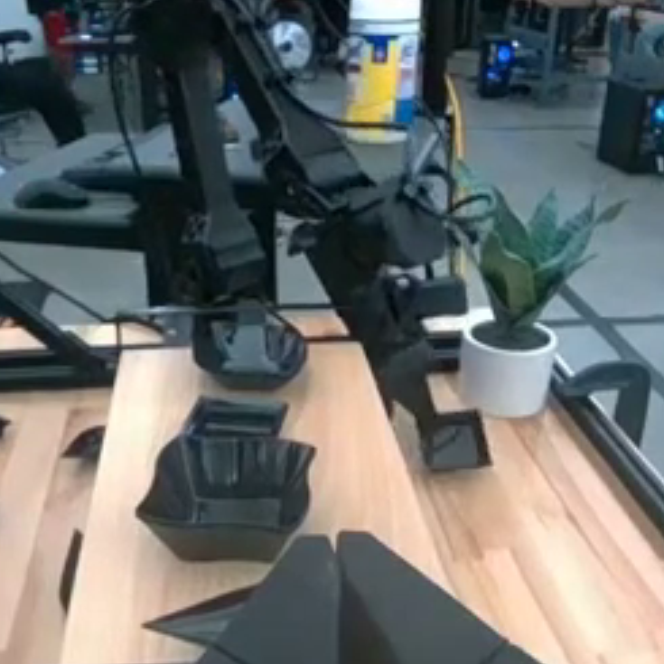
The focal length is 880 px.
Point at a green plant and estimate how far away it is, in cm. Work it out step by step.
Pixel: (535, 253)
Edges: (508, 349), (539, 200)
Size in the image = √((539 − 508)² + (349 − 200)²) = 152 px
Actual size ≈ 15.1 cm
Depth = focal length × actual size / size in the image = 880 × 15.1 / 152 = 87.4 cm
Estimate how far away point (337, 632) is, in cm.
7.8
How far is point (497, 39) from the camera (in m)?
5.812
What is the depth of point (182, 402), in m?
0.635
